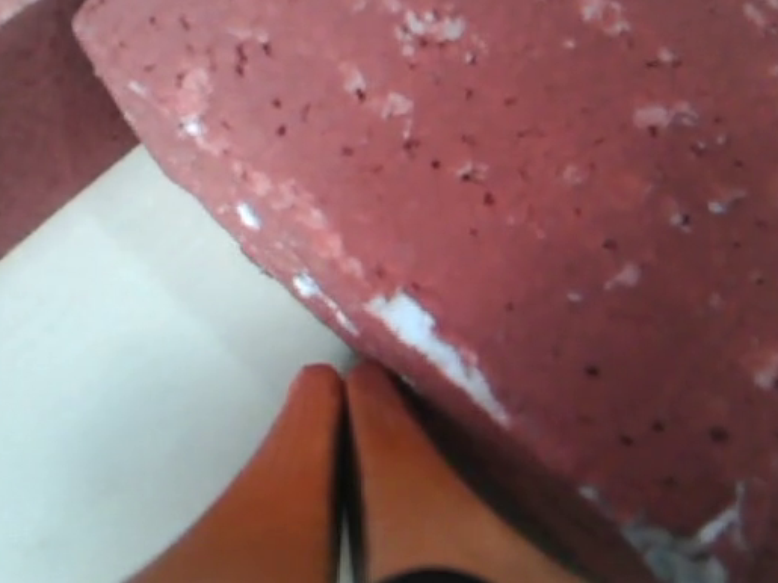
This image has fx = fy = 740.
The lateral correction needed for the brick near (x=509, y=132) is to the right.
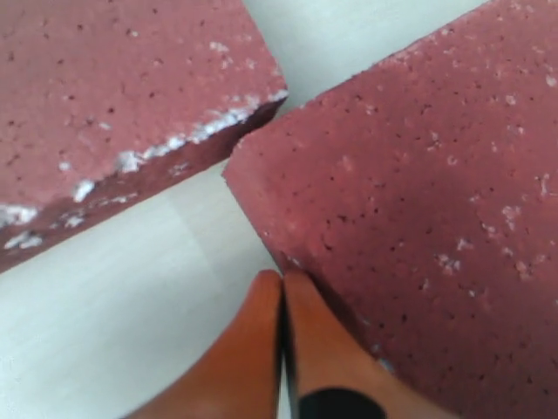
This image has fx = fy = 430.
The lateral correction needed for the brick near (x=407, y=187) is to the right.
